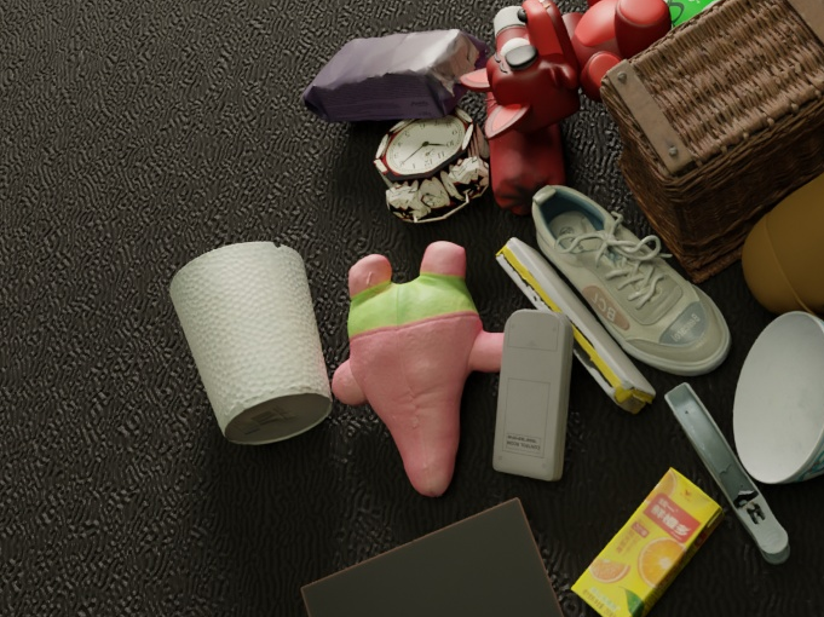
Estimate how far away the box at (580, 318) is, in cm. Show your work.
Edges: (506, 241), (644, 407)
Physical span across the line of sight ≈ 20.2 cm
Span in pixels = √((644 - 506)² + (407 - 241)²) = 216 px
Focal length ≈ 1110 px
Distance from the camera = focal length · physical span / span in pixels = 1110 · 20.2 / 216 = 103.8 cm
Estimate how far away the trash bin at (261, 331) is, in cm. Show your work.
Edges: (225, 245), (290, 438)
Physical span across the line of sight ≈ 19.9 cm
Span in pixels = √((290 - 225)² + (438 - 245)²) = 204 px
Distance from the camera = focal length · physical span / span in pixels = 1110 · 19.9 / 204 = 108.3 cm
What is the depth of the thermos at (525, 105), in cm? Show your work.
Edges: (529, 0), (529, 213)
Physical span across the line of sight ≈ 22.3 cm
Span in pixels = 213 - 0 = 213 px
Distance from the camera = focal length · physical span / span in pixels = 1110 · 22.3 / 213 = 116.2 cm
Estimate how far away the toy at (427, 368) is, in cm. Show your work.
Edges: (459, 245), (419, 494)
Physical span across the line of sight ≈ 23.8 cm
Span in pixels = √((459 - 419)² + (494 - 245)²) = 252 px
Distance from the camera = focal length · physical span / span in pixels = 1110 · 23.8 / 252 = 104.8 cm
